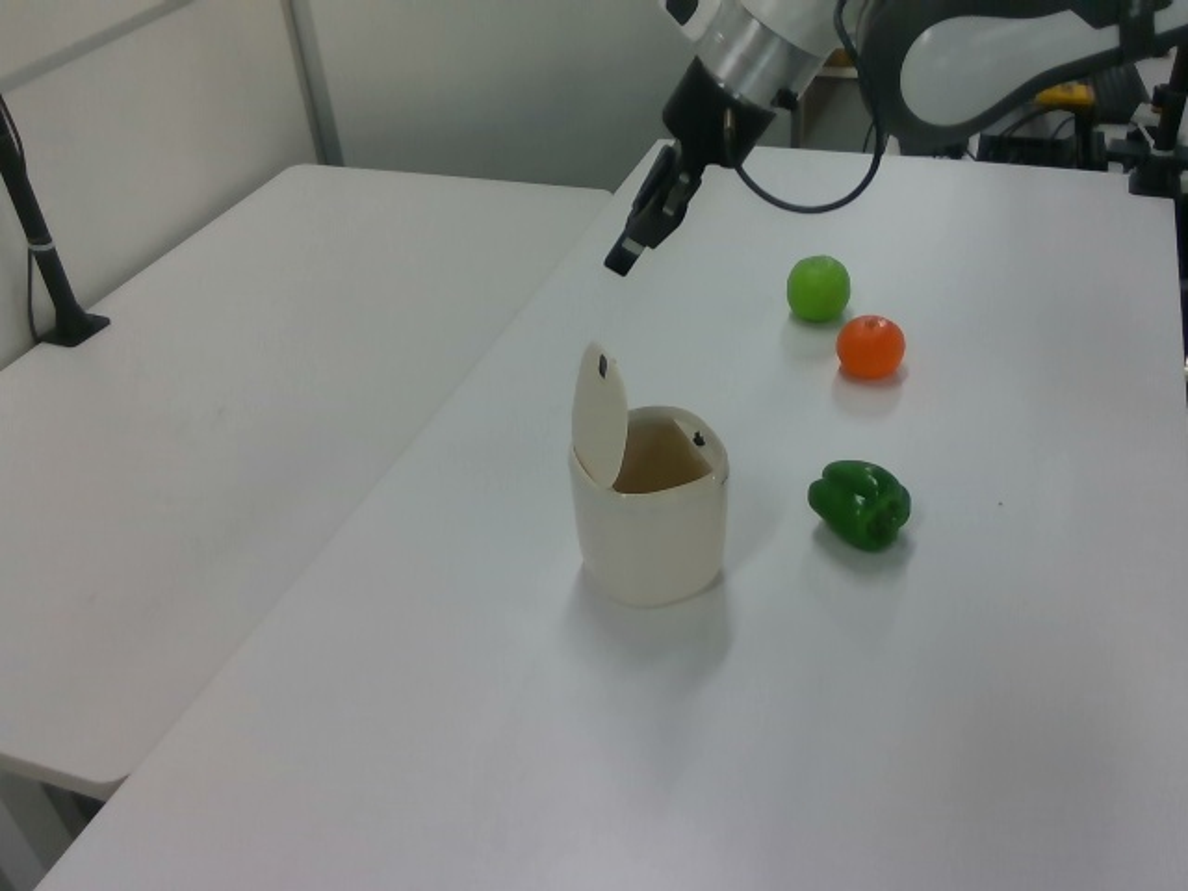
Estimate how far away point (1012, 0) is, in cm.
68.4
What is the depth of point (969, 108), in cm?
70.5
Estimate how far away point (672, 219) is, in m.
0.842
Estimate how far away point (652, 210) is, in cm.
83.9
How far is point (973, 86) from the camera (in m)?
0.696
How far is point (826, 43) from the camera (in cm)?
78.9
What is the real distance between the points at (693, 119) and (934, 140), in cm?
17.9
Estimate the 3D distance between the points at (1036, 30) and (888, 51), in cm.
8.7
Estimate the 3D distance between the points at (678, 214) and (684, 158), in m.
0.041
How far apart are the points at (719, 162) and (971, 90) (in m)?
0.200
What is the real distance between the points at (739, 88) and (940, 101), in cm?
15.2
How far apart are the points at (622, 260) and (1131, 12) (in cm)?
39.9
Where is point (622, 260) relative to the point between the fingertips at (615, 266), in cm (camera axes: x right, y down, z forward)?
0.6, -0.2, -1.7
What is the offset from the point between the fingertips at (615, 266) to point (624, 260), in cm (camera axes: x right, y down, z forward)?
0.7, -0.1, -2.0
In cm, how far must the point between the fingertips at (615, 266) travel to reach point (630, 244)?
3.2
